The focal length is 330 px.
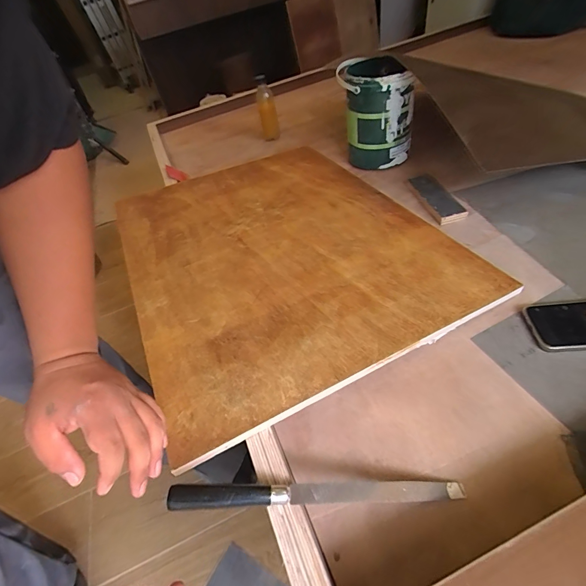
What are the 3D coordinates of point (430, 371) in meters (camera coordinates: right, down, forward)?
(0.197, 0.113, 0.472)

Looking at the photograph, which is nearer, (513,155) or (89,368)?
(89,368)

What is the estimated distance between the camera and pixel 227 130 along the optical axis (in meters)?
1.26

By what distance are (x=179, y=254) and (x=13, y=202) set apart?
1.209ft

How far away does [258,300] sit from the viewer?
21.99 inches

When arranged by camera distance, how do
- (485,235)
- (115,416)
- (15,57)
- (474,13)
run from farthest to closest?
(474,13)
(485,235)
(115,416)
(15,57)

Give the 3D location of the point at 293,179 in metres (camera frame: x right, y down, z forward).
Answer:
(0.001, -0.292, 0.844)

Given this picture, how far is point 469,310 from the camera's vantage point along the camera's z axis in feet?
1.64

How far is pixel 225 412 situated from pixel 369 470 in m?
0.20

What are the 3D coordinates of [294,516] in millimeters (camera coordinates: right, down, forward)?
(2, 240, 351)

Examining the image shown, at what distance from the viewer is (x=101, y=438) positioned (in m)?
0.28

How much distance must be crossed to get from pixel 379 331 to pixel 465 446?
17.8cm

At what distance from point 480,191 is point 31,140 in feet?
2.60

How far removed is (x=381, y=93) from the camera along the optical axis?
2.383 ft

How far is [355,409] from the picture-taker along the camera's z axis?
45.3cm

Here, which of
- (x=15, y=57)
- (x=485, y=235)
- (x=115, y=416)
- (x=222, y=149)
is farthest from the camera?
(x=222, y=149)

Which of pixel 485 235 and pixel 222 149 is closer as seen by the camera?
pixel 485 235

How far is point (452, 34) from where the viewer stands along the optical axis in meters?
1.43

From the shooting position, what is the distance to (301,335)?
0.50m

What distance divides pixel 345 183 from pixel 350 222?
0.541 feet

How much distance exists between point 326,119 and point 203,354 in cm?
102.7

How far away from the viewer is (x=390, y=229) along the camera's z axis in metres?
0.67
